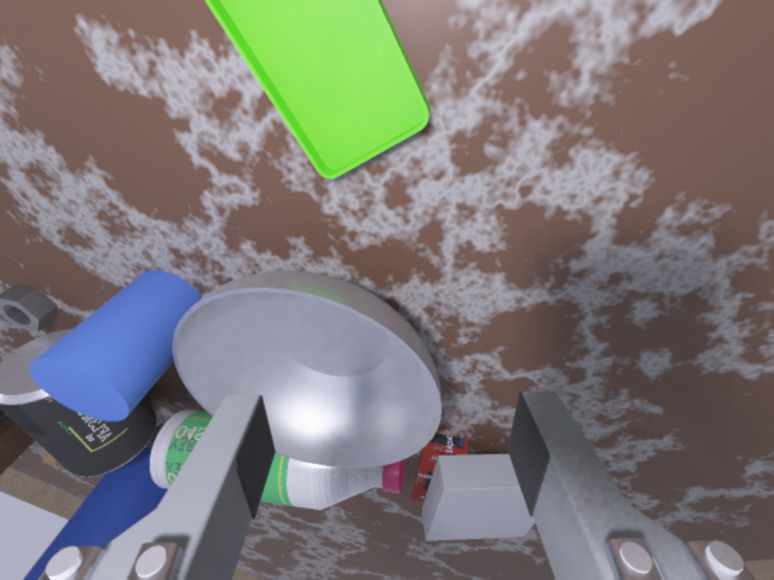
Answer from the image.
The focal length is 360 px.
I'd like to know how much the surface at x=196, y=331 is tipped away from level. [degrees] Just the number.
71
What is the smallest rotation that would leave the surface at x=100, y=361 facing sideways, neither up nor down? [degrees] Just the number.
0
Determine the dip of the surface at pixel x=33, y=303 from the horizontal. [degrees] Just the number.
89
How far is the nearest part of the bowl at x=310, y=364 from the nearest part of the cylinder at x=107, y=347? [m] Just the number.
0.014
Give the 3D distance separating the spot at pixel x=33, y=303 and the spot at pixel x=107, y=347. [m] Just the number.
0.145
